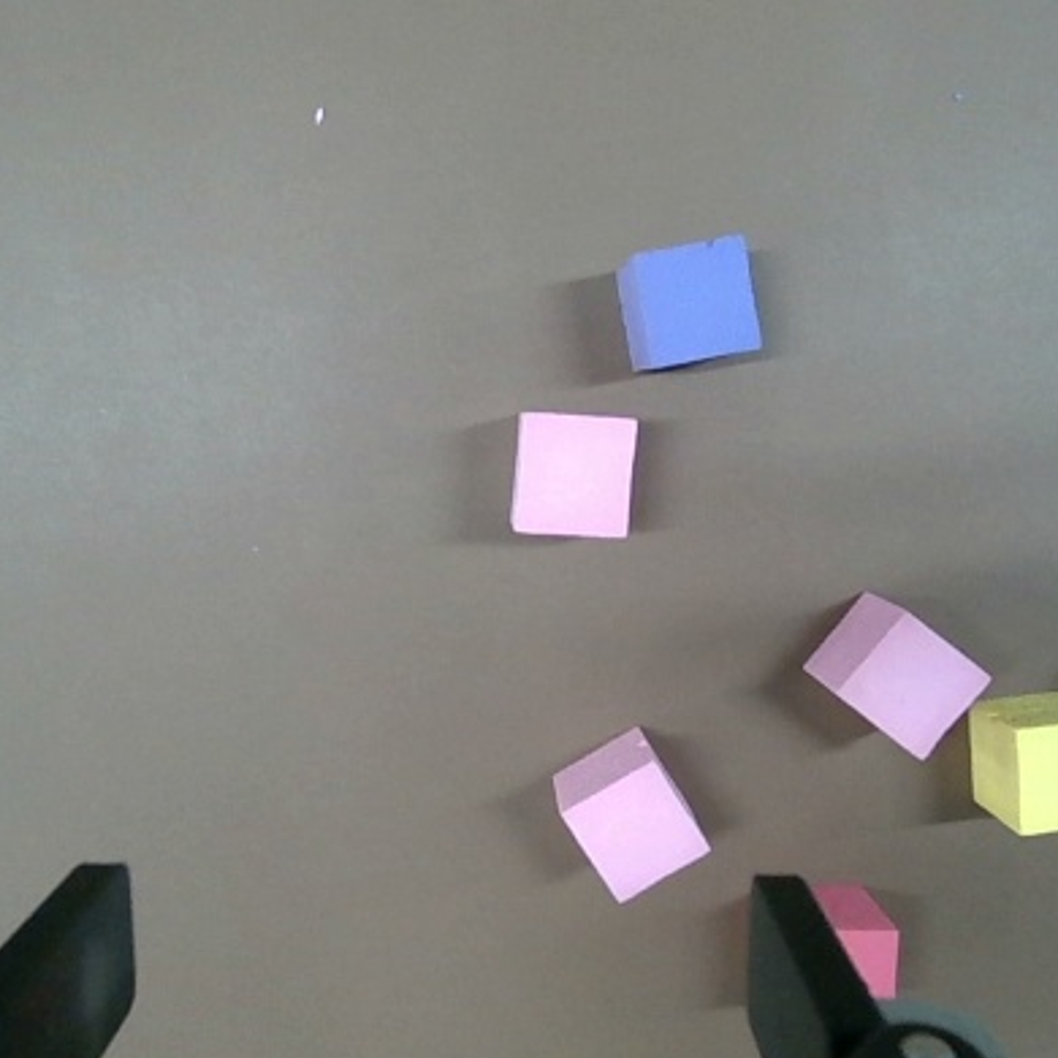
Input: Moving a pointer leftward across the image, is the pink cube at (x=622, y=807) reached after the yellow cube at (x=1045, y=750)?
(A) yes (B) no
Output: A
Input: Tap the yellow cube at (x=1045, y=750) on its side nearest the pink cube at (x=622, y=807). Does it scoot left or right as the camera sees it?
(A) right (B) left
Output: A
